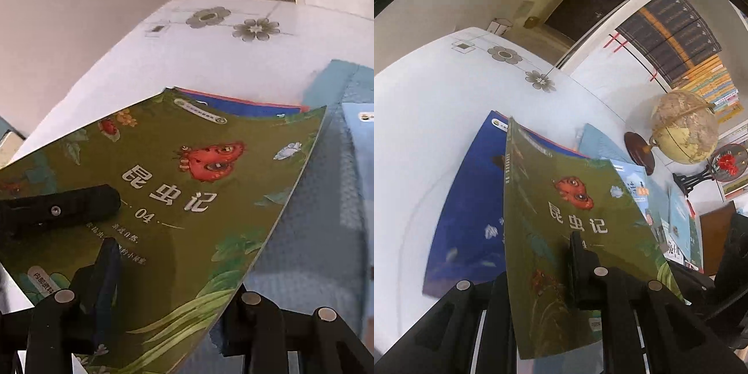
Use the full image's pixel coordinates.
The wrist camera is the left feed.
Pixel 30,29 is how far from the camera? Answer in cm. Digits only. 87.6
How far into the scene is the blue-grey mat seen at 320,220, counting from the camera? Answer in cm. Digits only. 17.6
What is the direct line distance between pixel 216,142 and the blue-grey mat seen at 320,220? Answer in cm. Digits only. 10.0
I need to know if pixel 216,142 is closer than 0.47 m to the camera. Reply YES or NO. YES
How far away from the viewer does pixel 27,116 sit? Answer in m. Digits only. 1.091
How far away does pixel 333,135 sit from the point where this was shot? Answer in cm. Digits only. 20.5
